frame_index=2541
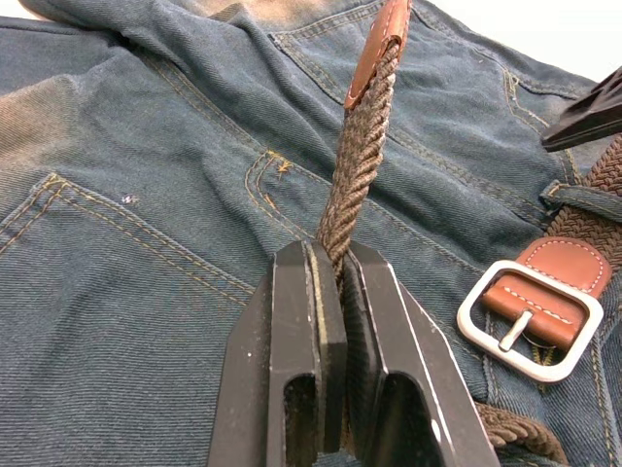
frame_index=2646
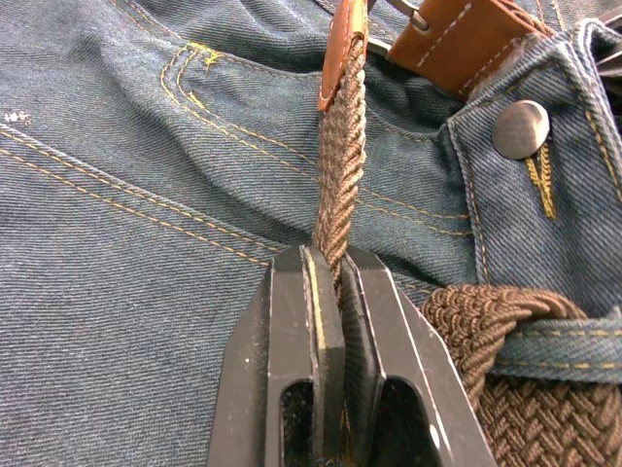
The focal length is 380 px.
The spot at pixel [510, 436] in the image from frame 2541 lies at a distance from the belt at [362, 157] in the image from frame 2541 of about 3.6 inches.
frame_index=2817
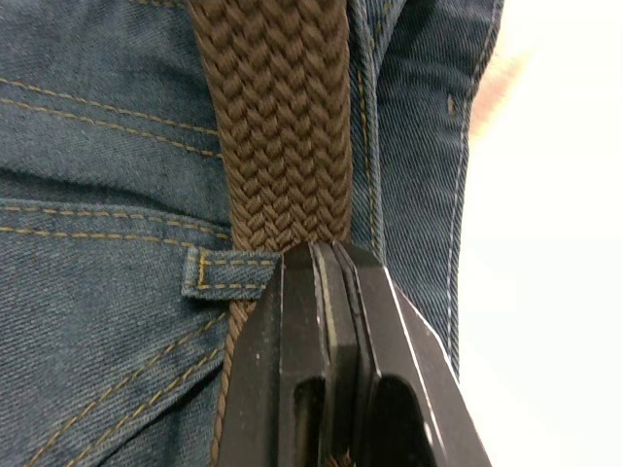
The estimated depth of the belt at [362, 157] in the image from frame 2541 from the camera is 3.3 inches.
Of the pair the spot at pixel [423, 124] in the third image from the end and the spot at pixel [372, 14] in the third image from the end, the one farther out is the spot at pixel [372, 14] in the third image from the end.
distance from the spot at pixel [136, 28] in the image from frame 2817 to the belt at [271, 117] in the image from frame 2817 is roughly 2.1 inches
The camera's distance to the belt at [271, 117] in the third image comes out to 3.2 inches.
